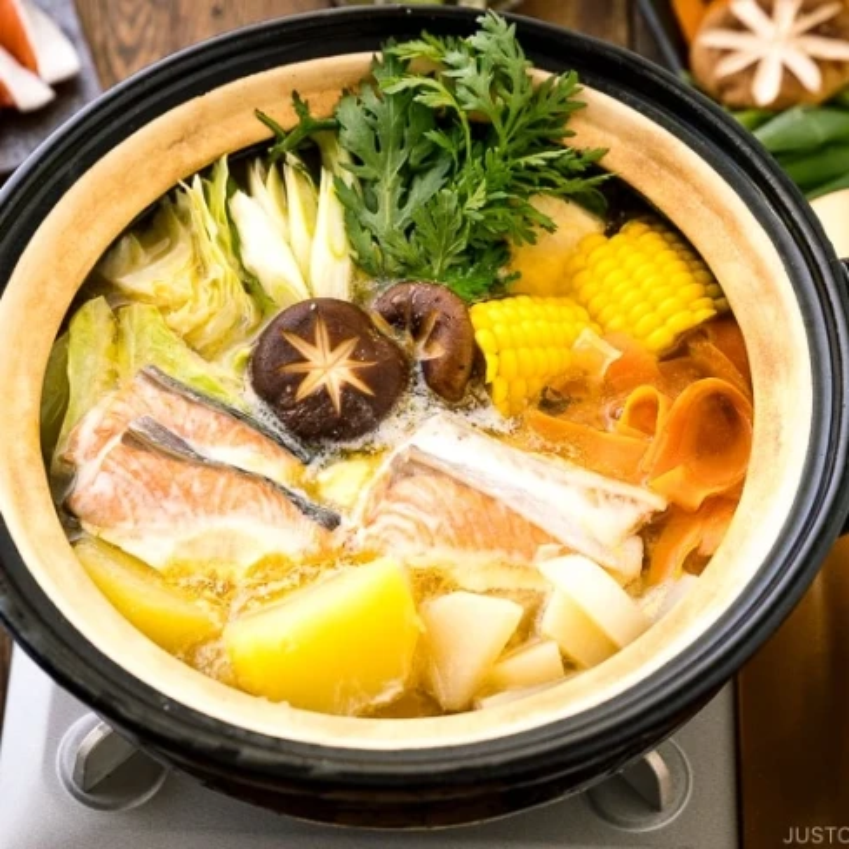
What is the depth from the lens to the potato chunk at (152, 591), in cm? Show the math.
Edge pixels: (75, 542), (211, 639)
True span across the line of sight ≈ 5.3 cm
Span in the image = √((211 − 75)² + (639 − 542)²) = 167 px
Focal length ≈ 1960 px
Depth = focal length × true span ÷ span in the image = 1960 × 5.3 ÷ 167 = 62.2 cm
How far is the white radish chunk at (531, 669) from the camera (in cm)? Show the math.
Edge pixels: (488, 678), (562, 656)
True span across the line of sight ≈ 2.4 cm
Span in the image = √((562 − 488)² + (678 − 656)²) = 77 px
Depth = focal length × true span ÷ span in the image = 1960 × 2.4 ÷ 77 = 61.1 cm
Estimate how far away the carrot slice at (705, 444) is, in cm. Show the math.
Edge pixels: (697, 380), (697, 508)
True span across the line of sight ≈ 4.4 cm
Span in the image = 508 − 380 = 128 px
Depth = focal length × true span ÷ span in the image = 1960 × 4.4 ÷ 128 = 67.4 cm
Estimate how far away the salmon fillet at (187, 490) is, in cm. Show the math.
Edge pixels: (109, 438), (313, 537)
True span across the line of sight ≈ 7.4 cm
Span in the image = √((313 − 109)² + (537 − 438)²) = 227 px
Depth = focal length × true span ÷ span in the image = 1960 × 7.4 ÷ 227 = 63.9 cm
